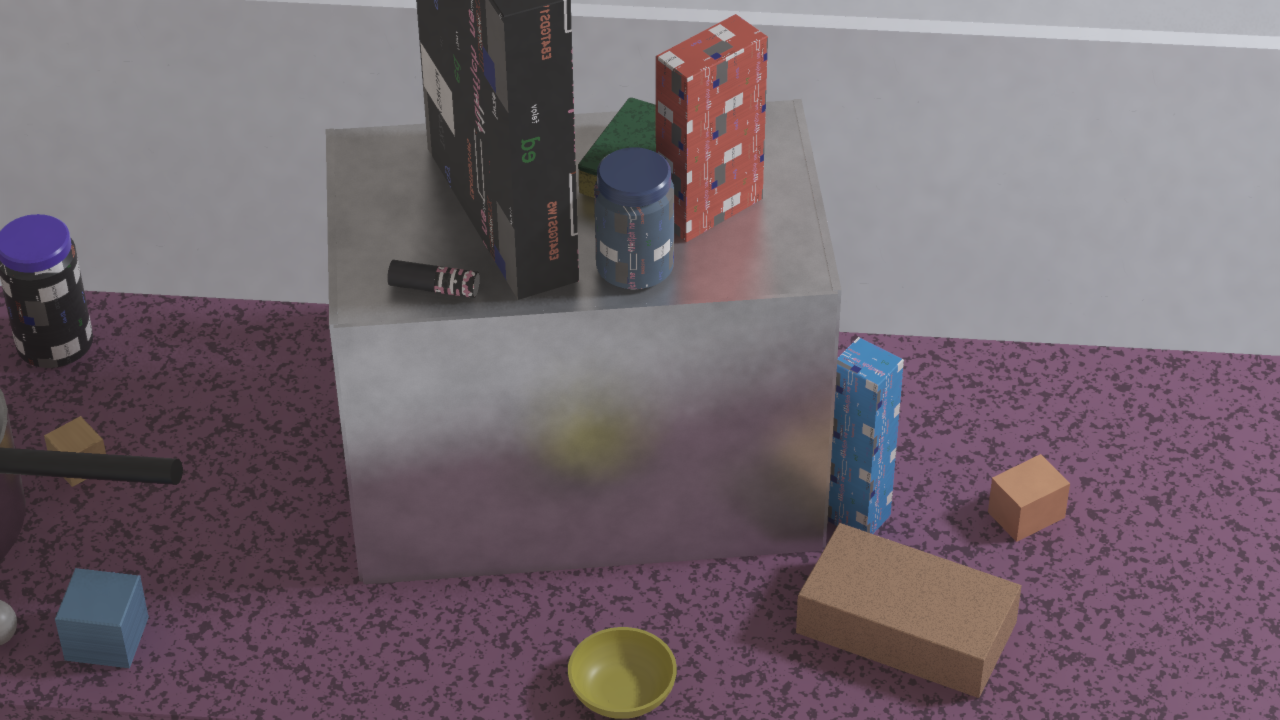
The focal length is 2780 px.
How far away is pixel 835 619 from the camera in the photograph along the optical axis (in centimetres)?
230.9

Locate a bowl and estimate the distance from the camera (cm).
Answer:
[622, 672], 231.1 cm

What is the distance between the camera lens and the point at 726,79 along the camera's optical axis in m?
2.153

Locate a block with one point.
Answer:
[1028, 497]

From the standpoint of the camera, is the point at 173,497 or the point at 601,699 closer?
the point at 601,699

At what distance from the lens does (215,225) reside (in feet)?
9.848

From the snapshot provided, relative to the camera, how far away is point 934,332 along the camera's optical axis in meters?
3.022

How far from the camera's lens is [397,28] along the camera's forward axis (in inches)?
109.86

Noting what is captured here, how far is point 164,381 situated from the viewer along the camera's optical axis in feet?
8.409

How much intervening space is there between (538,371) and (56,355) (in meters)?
0.565

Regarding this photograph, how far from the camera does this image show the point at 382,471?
2.290 metres

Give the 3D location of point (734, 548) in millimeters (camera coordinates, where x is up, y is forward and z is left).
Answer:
(-163, 2398, -82)

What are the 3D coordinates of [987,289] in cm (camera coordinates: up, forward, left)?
(7.5, 297.1, -37.1)

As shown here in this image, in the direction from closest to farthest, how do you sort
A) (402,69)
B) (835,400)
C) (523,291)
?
(523,291) → (835,400) → (402,69)

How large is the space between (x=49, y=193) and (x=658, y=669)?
1040 millimetres

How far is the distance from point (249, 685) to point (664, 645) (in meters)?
0.346

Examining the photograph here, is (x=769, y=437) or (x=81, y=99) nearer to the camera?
(x=769, y=437)

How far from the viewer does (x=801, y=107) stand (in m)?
2.359

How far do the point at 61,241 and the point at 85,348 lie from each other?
0.412 ft
